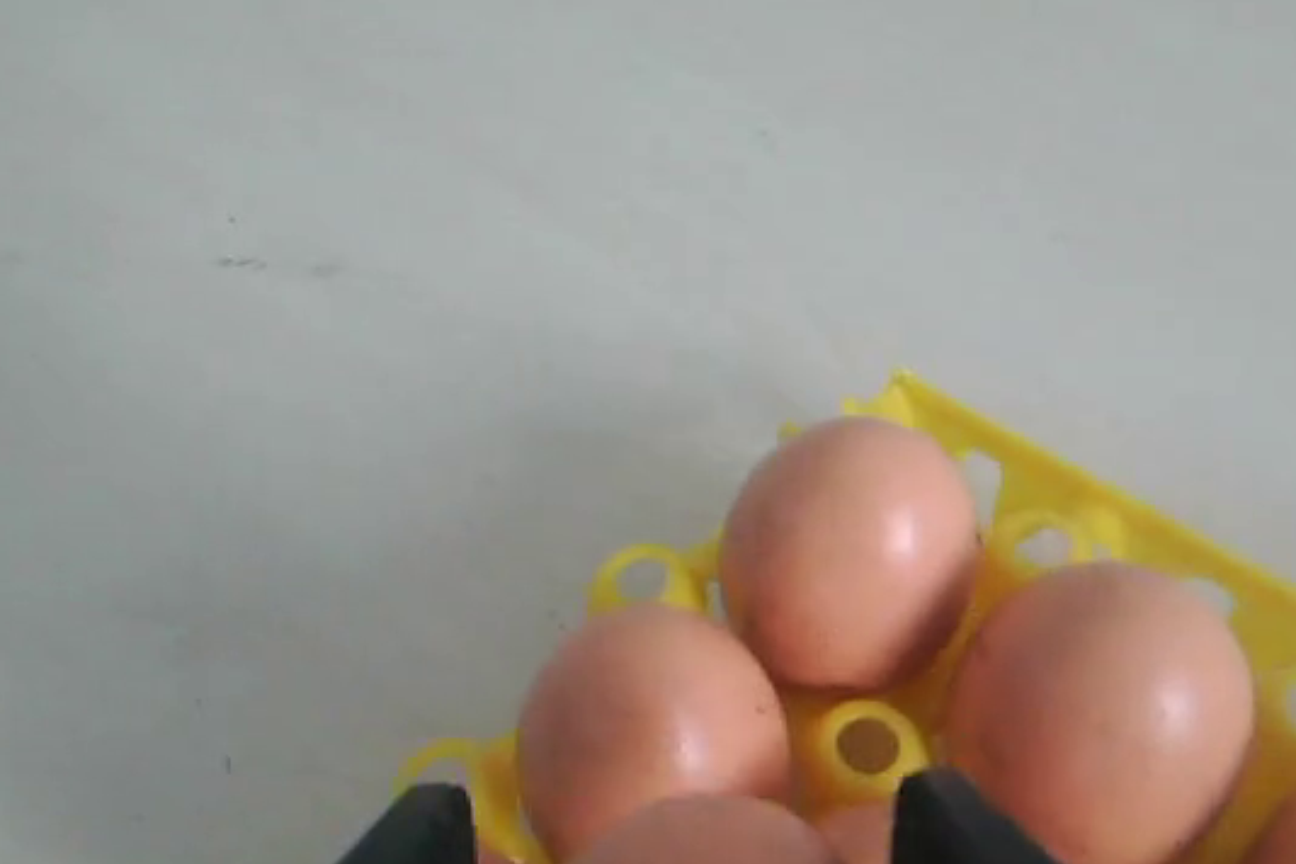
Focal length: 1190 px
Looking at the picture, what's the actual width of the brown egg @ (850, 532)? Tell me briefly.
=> Probably around 40mm.
